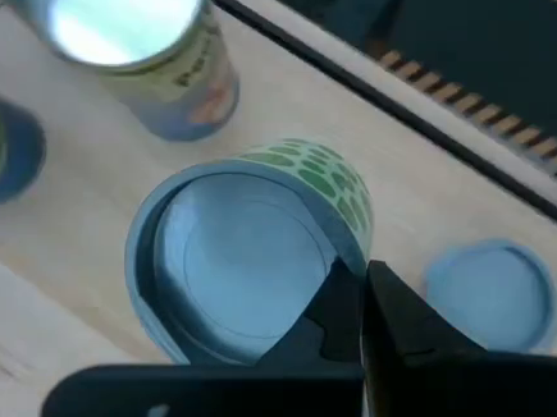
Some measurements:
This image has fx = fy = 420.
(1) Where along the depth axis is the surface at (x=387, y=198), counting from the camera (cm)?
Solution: 25.4cm.
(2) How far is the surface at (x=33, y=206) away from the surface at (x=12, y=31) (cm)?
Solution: 16.7cm.
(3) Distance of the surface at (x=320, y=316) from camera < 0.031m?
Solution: Nope.
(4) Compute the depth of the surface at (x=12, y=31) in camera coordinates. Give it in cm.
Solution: 33.6cm.
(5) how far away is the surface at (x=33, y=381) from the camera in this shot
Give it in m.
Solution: 0.289m.
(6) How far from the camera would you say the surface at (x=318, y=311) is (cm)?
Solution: 7.5cm.
